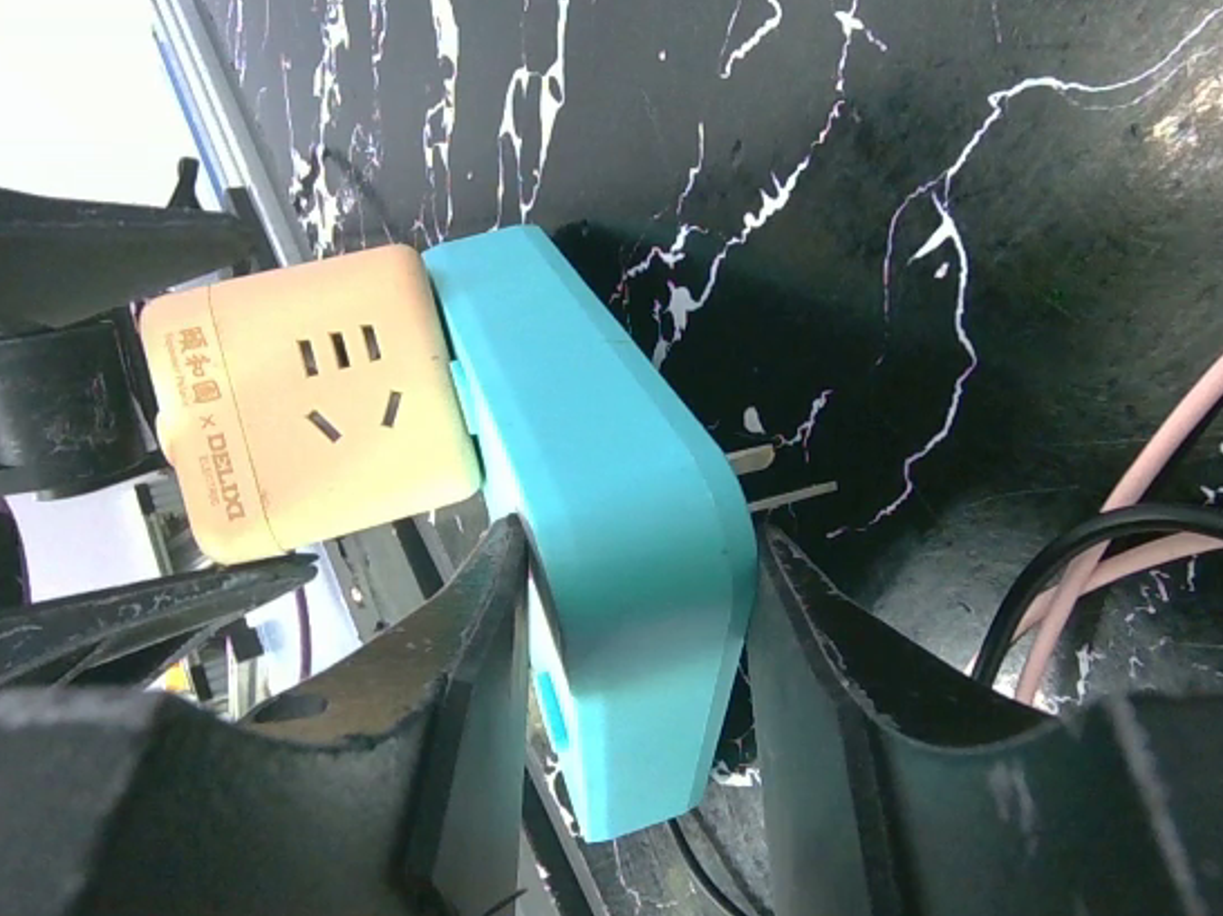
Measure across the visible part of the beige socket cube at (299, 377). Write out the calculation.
Actual span: about 5.6 cm
Endpoints: (271, 272), (341, 534)
Apparent span = sqrt((341 - 271)^2 + (534 - 272)^2) = 271 px
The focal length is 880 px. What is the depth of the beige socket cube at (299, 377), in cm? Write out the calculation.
Depth = focal length * actual span / apparent span = 880 * 5.6 / 271 = 18.2 cm
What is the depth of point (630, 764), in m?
0.162
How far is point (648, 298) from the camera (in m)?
0.200
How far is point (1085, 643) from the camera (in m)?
0.130
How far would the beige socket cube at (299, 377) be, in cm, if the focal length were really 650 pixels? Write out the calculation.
Depth = focal length * actual span / apparent span = 650 * 5.6 / 271 = 13.4 cm
